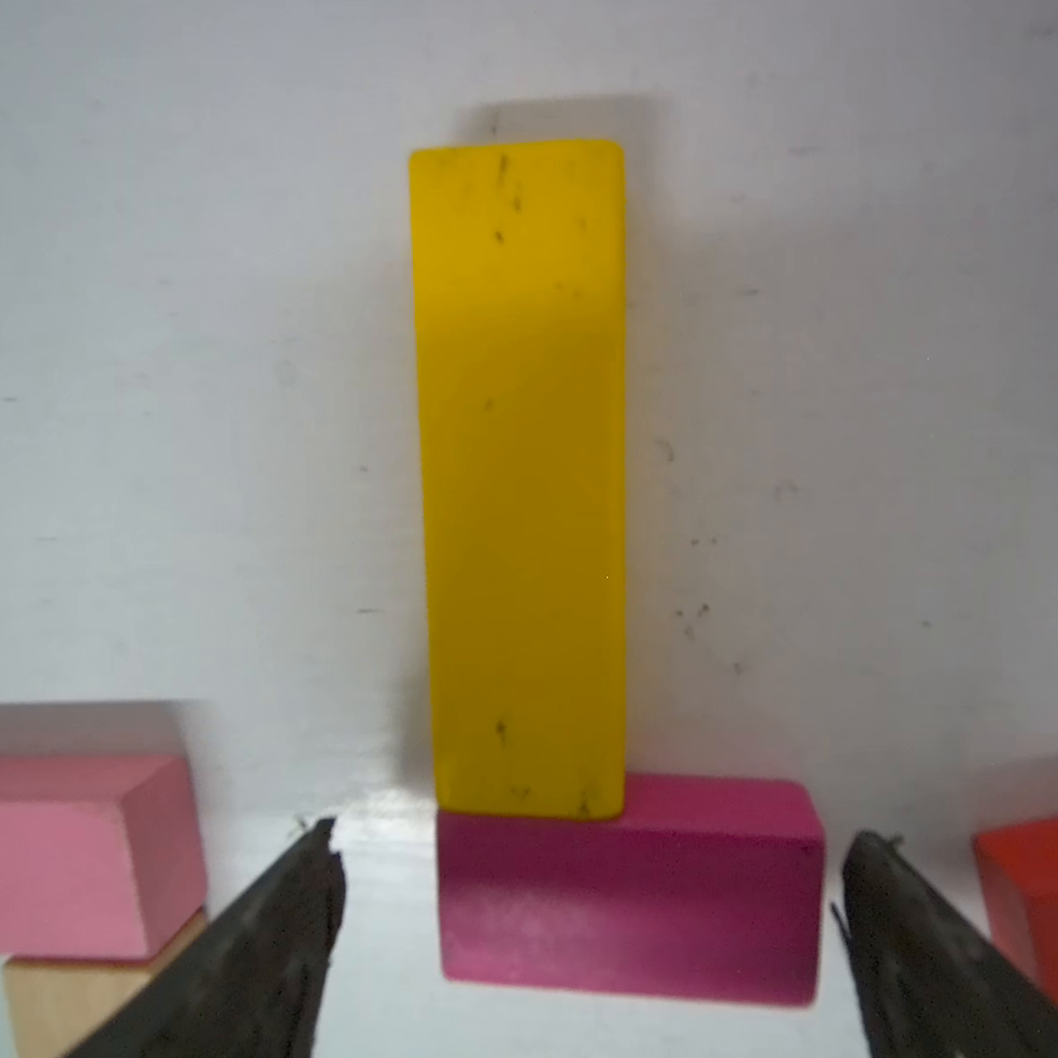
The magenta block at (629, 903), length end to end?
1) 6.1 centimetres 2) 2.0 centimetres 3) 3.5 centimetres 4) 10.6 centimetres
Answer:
1)
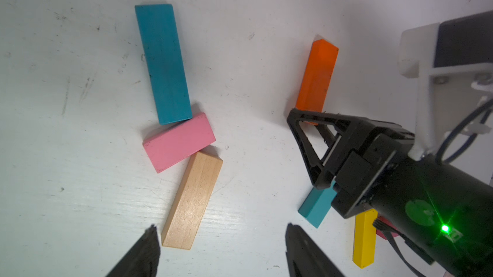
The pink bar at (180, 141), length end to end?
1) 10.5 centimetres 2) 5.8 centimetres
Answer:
2)
